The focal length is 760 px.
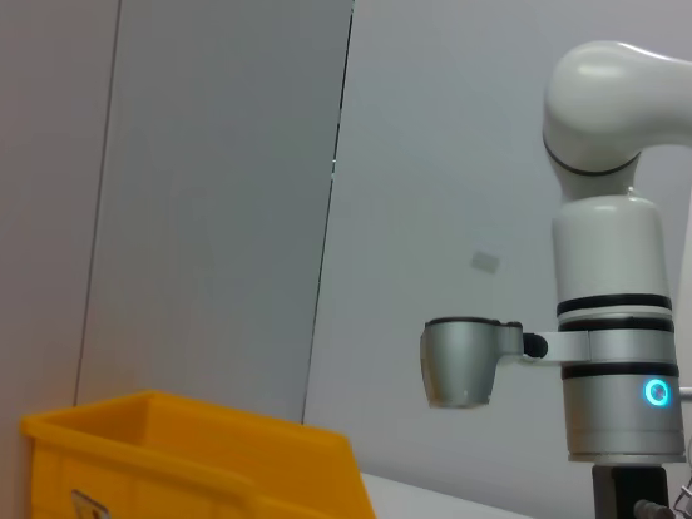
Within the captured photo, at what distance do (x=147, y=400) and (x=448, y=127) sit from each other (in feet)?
1.548

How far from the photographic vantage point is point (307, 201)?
88.4 cm

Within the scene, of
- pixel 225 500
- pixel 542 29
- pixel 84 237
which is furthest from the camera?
pixel 542 29

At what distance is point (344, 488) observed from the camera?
568mm

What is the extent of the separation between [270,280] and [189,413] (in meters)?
0.229

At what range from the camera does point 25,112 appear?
0.493 meters

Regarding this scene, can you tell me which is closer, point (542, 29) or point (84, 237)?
point (84, 237)

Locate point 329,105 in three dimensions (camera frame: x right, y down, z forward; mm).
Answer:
(-20, -182, 904)

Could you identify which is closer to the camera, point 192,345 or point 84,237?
point 84,237

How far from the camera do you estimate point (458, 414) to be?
2.916 ft

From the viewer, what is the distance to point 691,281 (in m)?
2.664

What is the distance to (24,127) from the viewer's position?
1.618 feet

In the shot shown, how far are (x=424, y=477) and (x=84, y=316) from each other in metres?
0.489

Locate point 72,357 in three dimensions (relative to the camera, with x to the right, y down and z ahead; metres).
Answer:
(-0.200, 0.072, 0.561)

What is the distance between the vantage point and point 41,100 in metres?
0.504

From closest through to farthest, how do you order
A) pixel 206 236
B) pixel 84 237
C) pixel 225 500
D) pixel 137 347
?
pixel 225 500, pixel 84 237, pixel 137 347, pixel 206 236

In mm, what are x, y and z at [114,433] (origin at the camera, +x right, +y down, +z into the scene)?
(-180, 136, 598)

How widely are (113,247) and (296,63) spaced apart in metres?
0.331

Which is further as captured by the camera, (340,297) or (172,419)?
(340,297)

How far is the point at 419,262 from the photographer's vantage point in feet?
2.972

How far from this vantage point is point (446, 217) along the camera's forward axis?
2.937ft

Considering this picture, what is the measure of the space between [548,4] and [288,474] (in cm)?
59.0

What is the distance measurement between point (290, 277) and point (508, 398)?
0.283 meters
